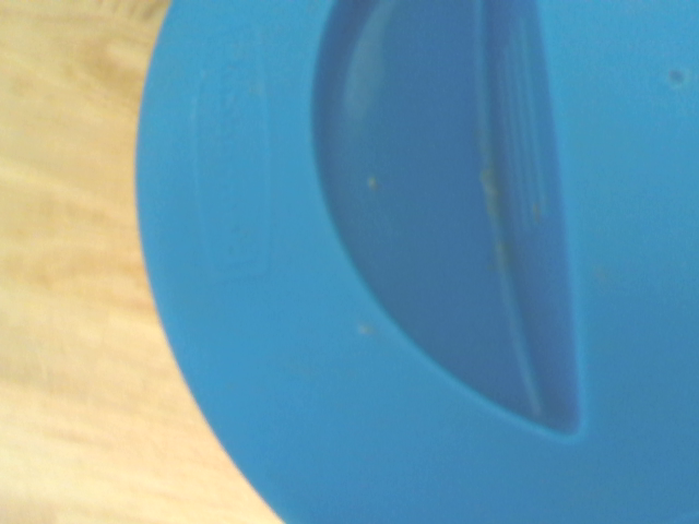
pixel (81, 477) distance from lens: 372 mm
pixel (48, 456) range from camera: 370 mm
measured depth of pixel (47, 325): 369 mm
estimated 3D distance, pixel (47, 325) to pixel (3, 107): 122 mm
depth of pixel (184, 504): 374 mm
